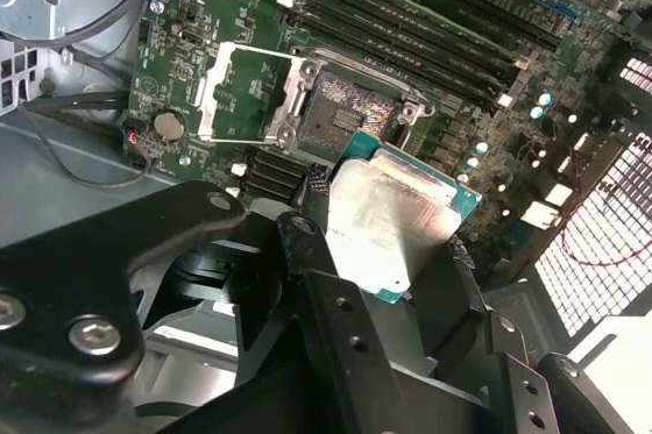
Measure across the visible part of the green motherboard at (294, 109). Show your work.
Actual span: about 31.4 cm
Edges: (129, 109), (592, 109)
Span in the image = 592 - 129 = 463 px
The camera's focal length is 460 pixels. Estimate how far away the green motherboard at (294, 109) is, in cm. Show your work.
Distance = focal length * actual span / span in the image = 460 * 31.4 / 463 = 31.2 cm
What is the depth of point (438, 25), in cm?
27.7
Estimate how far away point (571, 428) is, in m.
0.099
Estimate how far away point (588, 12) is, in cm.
21.9
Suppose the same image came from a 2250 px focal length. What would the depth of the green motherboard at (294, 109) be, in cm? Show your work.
Distance = focal length * actual span / span in the image = 2250 * 31.4 / 463 = 152.6 cm
